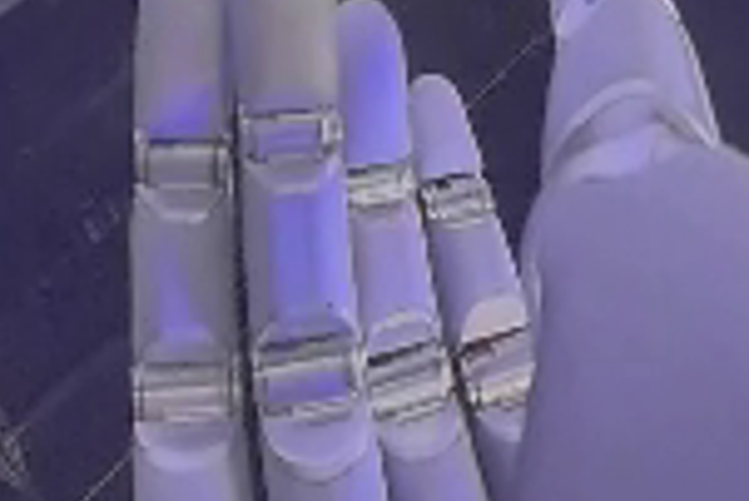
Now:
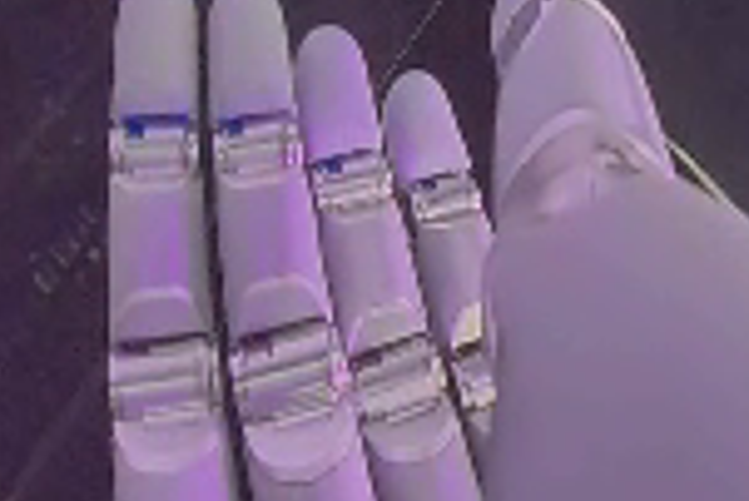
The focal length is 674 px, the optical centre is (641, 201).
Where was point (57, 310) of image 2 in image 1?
[101, 258]
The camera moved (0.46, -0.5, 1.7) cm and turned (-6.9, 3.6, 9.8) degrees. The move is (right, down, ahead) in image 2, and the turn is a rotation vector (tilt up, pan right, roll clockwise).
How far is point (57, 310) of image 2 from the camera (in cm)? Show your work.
Match in image 1: (101, 258)
Lens distortion: too large to triangulate
Estimated depth ≈ 55.3 cm
